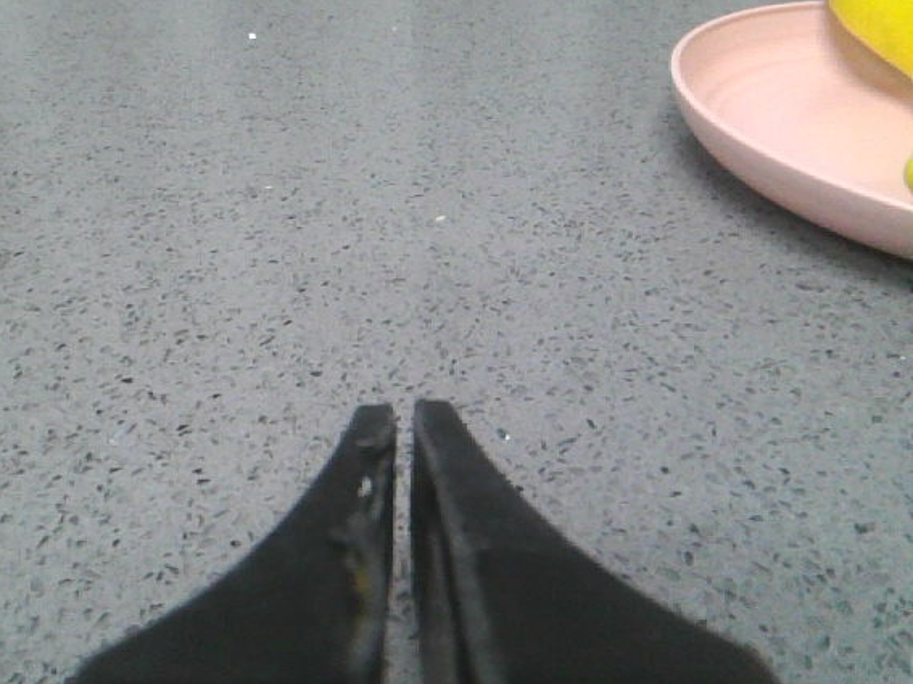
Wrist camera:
Query: Up or down in my own frame, to aim at the plate at x=784, y=111?
Result: In the picture, up.
Query: Up or down in my own frame, to aim at the banana at x=873, y=0?
Result: In the picture, up.
Query: For alignment with the plate at x=784, y=111, is a left correction of the hand required? Write 1 for yes and 0 for no.
Result: 0
Query: Robot, how far forward along the gripper's pointing direction is the plate at x=784, y=111 from your fingertips?
Result: The plate at x=784, y=111 is 0.222 m ahead.
Query: find the forward offset of the banana at x=873, y=0 from the fingertips along the approach axis
Result: Around 0.232 m forward.
Query: Horizontally speaking, is the banana at x=873, y=0 right of the tool tip? Write 1 for yes and 0 for no.
Result: 1
